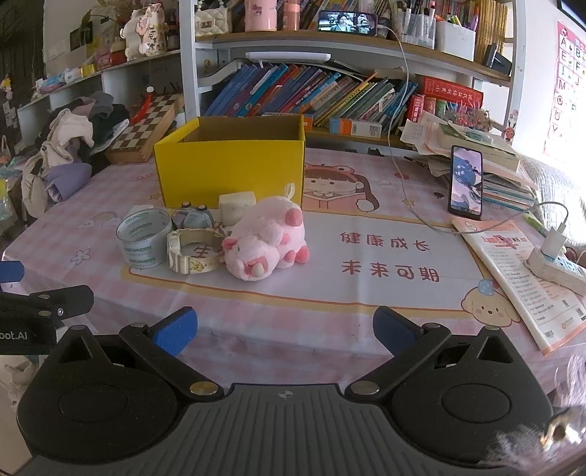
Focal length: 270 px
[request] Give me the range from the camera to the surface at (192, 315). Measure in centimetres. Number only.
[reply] 12.0
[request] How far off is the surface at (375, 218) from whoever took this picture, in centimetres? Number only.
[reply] 43.1
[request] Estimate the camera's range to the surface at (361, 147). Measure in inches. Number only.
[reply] 29.5
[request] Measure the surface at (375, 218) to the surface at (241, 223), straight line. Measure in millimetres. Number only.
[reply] 232
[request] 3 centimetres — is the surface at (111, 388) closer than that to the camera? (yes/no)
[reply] No
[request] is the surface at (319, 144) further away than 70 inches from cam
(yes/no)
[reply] No
